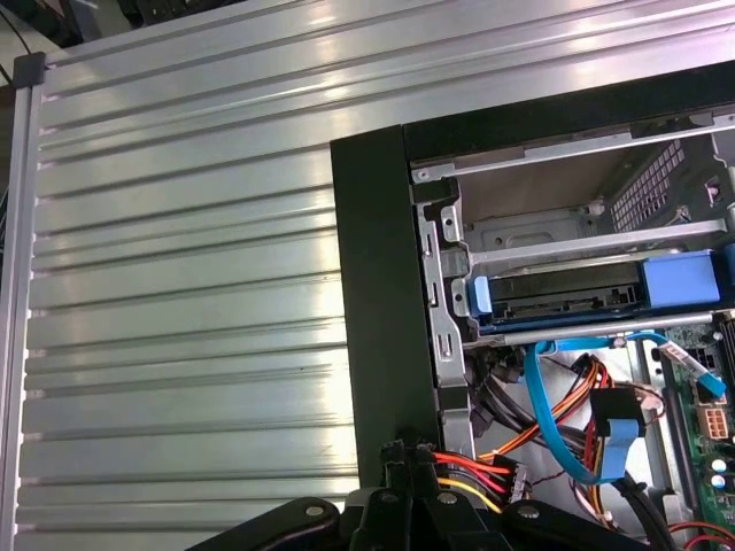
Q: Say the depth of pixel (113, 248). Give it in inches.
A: Approximately 17.4 inches.
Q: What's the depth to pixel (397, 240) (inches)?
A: Approximately 8.0 inches.
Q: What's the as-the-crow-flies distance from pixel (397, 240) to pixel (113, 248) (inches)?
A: Approximately 14.1 inches.
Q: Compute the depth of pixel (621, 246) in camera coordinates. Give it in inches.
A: Approximately 8.0 inches.
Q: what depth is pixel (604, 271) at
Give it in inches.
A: Approximately 7.9 inches.
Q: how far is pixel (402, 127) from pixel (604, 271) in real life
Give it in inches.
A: Approximately 4.4 inches.
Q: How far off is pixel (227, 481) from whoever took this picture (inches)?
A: Approximately 14.9 inches.
